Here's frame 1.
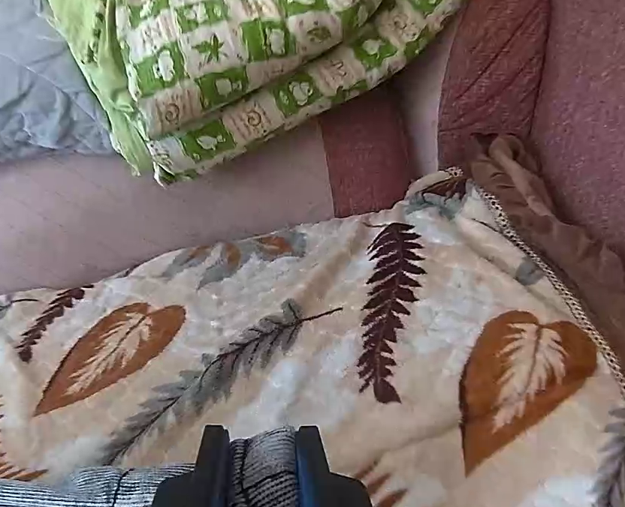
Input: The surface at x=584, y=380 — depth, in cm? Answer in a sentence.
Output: The distance between the lens and the surface at x=584, y=380 is 31.0 centimeters.
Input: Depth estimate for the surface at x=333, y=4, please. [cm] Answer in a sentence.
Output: The z-distance from the camera to the surface at x=333, y=4 is 37.6 centimeters.
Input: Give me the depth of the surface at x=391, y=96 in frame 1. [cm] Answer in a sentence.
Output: Measured from the camera, the surface at x=391, y=96 in frame 1 is 52.6 centimeters away.
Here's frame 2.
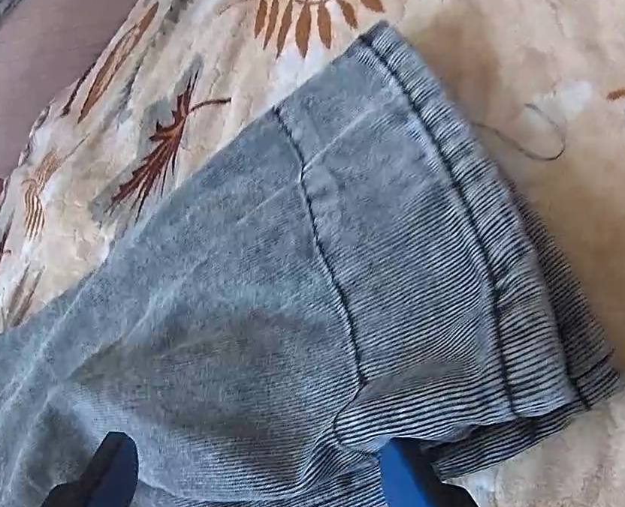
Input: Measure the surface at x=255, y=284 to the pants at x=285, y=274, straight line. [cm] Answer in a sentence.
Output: The distance of the surface at x=255, y=284 from the pants at x=285, y=274 is about 1.5 centimeters.
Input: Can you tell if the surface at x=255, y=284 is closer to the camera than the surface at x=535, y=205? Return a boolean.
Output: False
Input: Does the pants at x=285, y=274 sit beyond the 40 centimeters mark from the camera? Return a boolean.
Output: False
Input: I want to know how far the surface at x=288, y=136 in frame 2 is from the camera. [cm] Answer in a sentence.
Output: The camera sees the surface at x=288, y=136 in frame 2 at a depth of 19.5 centimeters.
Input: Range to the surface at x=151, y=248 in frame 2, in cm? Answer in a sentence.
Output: The camera sees the surface at x=151, y=248 in frame 2 at a depth of 23.6 centimeters.
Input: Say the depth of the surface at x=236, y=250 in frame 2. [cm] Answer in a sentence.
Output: The surface at x=236, y=250 in frame 2 has a depth from the camera of 19.2 centimeters.
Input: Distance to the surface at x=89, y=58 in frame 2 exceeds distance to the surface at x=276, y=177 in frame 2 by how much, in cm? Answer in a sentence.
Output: The surface at x=89, y=58 in frame 2 is more remote from the camera than the surface at x=276, y=177 in frame 2 by 40.9 centimeters.
